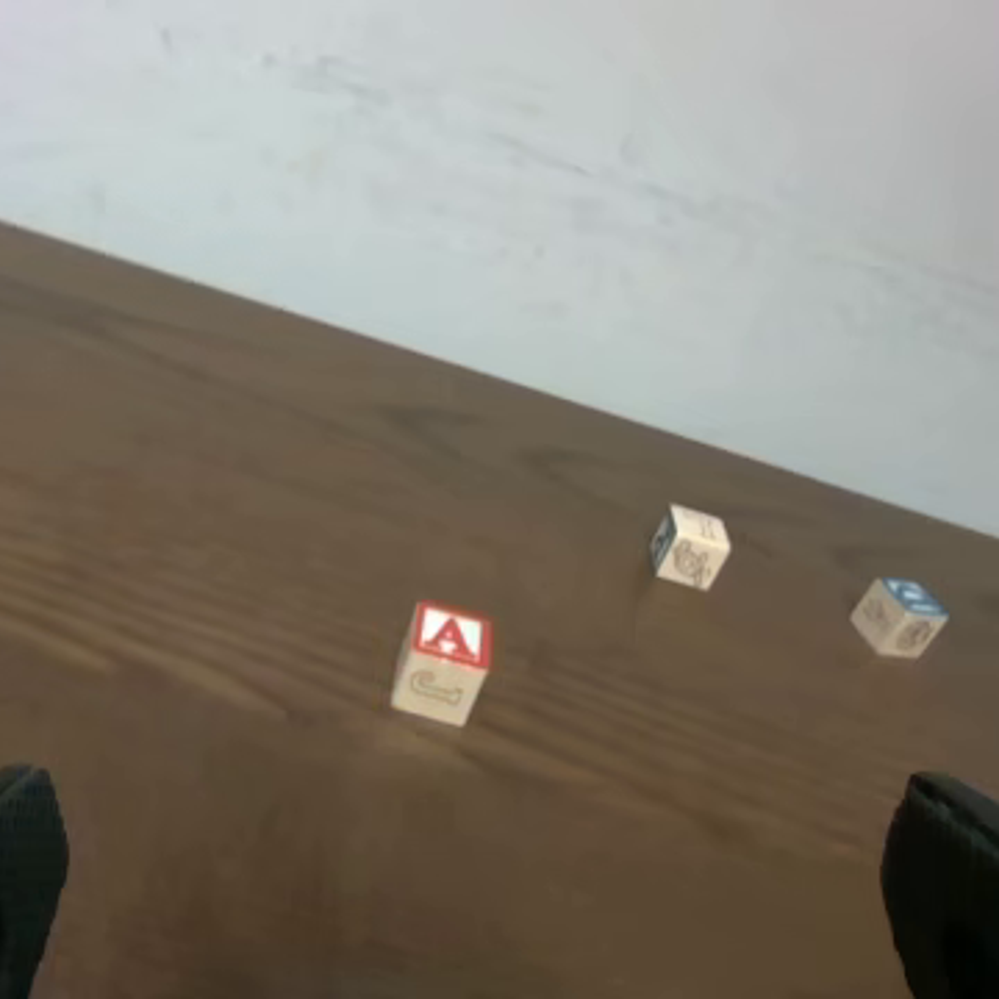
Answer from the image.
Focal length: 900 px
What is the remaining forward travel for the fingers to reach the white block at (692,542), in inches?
approximately 13.0in
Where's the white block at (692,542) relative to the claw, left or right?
right
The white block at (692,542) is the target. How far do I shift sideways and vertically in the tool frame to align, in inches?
right by 4.5in, down by 5.9in
